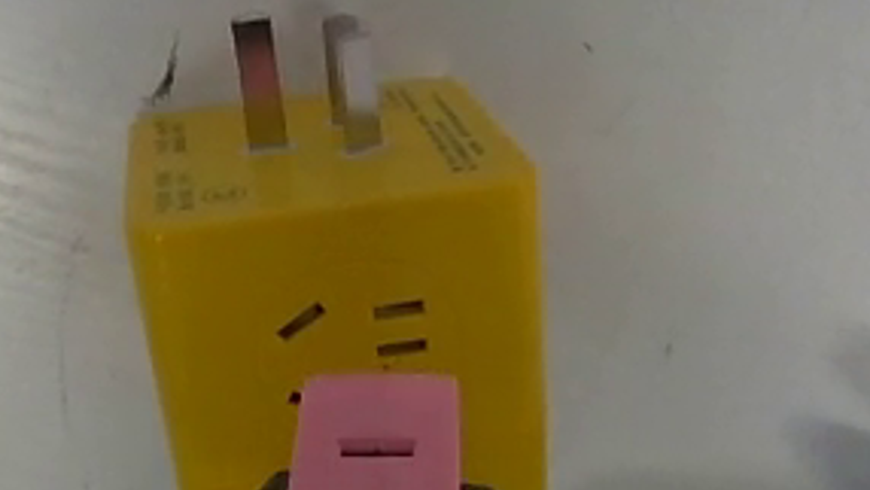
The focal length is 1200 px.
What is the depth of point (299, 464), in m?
0.116
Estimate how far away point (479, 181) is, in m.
0.167
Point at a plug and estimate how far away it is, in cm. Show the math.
Position in the image: (345, 232)
Opposite edges: (139, 292), (535, 247)
Span in the image = √((535 - 139)² + (292 - 247)²) = 399 px
Actual span ≈ 5.6 cm
Distance from the camera = focal length · actual span / span in the image = 1200 · 5.6 / 399 = 16.8 cm
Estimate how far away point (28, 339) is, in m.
0.225
